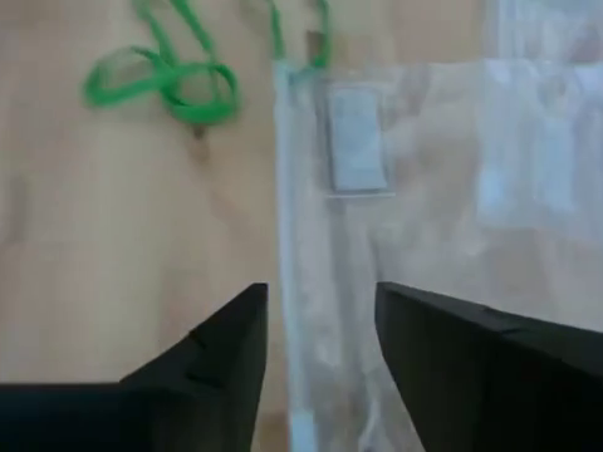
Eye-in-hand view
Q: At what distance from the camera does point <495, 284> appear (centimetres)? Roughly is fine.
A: 16cm
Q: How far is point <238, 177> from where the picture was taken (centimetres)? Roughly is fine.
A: 16cm
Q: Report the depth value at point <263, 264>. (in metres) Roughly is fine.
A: 0.15m
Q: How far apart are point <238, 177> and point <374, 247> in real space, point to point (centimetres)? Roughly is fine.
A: 6cm
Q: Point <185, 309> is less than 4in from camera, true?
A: no
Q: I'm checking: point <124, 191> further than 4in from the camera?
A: yes
